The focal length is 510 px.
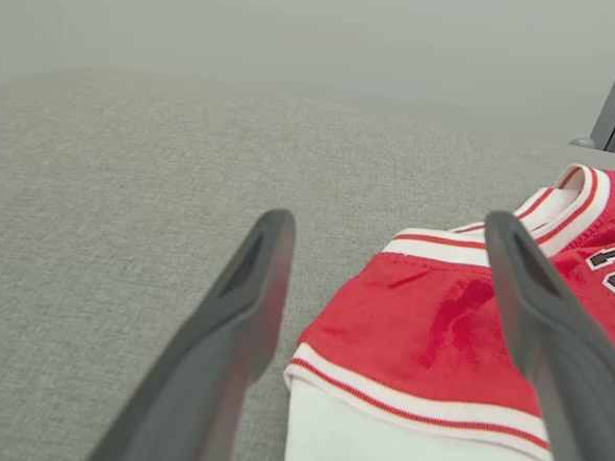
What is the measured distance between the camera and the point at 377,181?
0.322 metres

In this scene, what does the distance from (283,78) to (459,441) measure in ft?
2.075

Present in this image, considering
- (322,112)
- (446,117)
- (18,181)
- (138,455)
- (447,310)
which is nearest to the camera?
(138,455)

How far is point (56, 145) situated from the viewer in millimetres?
345

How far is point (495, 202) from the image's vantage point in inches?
12.09

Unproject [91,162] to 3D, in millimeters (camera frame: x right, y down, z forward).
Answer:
(-127, -41, 329)

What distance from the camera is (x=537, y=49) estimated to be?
23.97 inches

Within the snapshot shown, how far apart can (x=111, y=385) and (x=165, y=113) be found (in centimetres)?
22.9

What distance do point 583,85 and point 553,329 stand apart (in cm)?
67.7

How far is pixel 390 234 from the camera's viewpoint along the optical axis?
11.03 inches

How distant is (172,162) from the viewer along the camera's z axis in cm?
33.1

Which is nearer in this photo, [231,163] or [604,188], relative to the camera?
[604,188]

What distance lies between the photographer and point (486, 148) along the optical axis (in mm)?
366

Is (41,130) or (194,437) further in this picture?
(41,130)

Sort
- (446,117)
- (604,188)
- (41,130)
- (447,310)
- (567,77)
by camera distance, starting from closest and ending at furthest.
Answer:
(447,310) → (604,188) → (41,130) → (567,77) → (446,117)

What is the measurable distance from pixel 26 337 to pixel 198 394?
0.189 metres

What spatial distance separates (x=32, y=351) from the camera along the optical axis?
226mm

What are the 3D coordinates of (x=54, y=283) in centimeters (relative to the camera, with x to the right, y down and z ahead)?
(-11.1, 2.3, 25.2)

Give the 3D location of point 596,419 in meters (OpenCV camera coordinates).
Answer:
(0.035, 0.024, 0.059)

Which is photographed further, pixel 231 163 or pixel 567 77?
pixel 567 77

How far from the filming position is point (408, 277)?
226 millimetres

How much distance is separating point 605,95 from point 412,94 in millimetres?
267

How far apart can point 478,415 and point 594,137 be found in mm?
625
